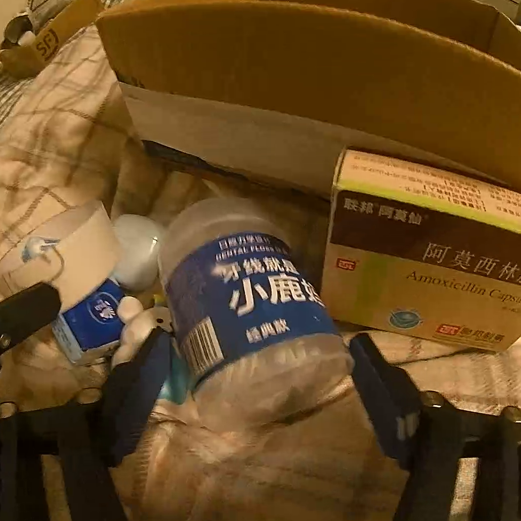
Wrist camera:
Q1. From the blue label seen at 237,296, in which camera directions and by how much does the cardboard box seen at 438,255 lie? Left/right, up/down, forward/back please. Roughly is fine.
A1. right: 7 cm / up: 1 cm / back: 0 cm

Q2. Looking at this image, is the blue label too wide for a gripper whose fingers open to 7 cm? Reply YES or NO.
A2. NO

